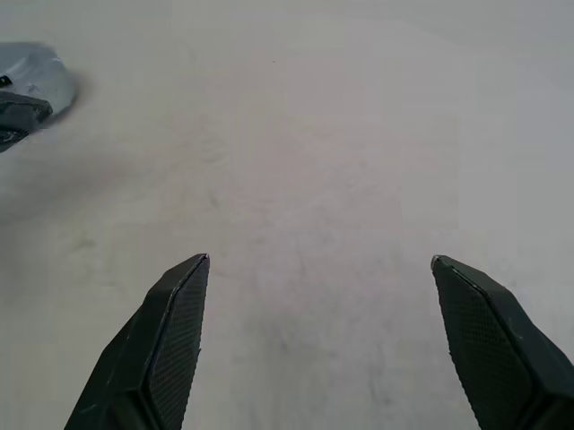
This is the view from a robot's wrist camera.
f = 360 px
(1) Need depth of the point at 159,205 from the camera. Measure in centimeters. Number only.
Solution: 21
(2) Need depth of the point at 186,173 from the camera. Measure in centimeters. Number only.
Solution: 22
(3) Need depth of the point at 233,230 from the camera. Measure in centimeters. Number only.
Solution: 19
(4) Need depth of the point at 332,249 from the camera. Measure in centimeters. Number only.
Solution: 18
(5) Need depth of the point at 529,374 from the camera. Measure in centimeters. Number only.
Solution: 6
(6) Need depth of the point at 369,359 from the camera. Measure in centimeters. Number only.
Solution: 15
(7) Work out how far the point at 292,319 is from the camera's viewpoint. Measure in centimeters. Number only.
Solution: 16
